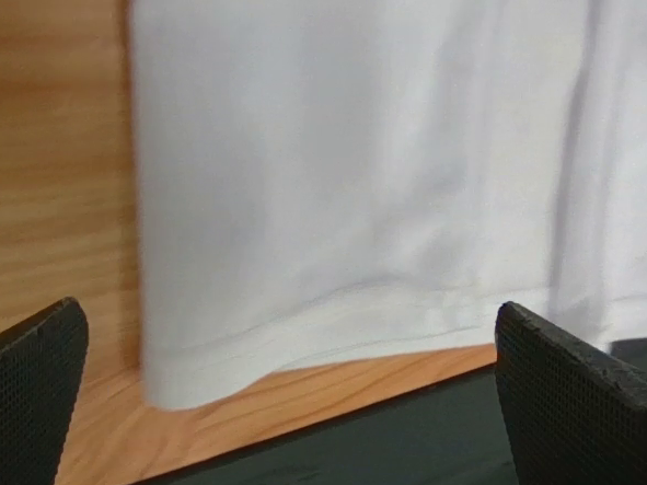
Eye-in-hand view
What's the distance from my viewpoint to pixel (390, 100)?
21.2cm.
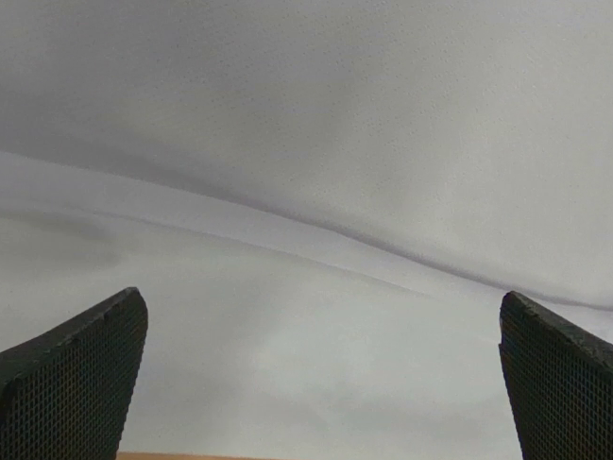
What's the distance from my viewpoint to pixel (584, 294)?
29.0cm.
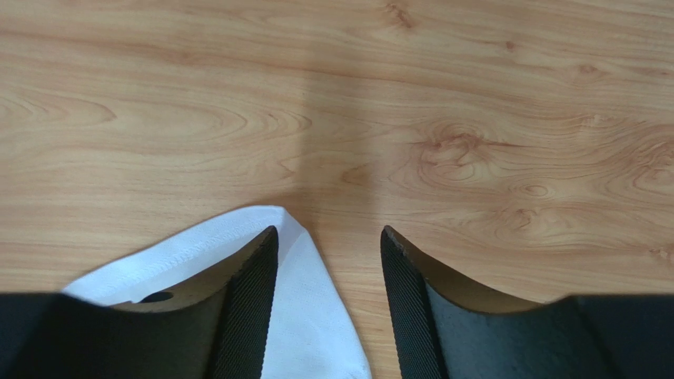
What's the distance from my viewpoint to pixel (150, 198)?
17.2cm.
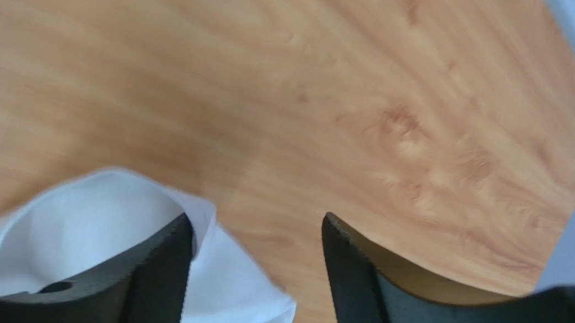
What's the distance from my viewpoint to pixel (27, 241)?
13.1cm.
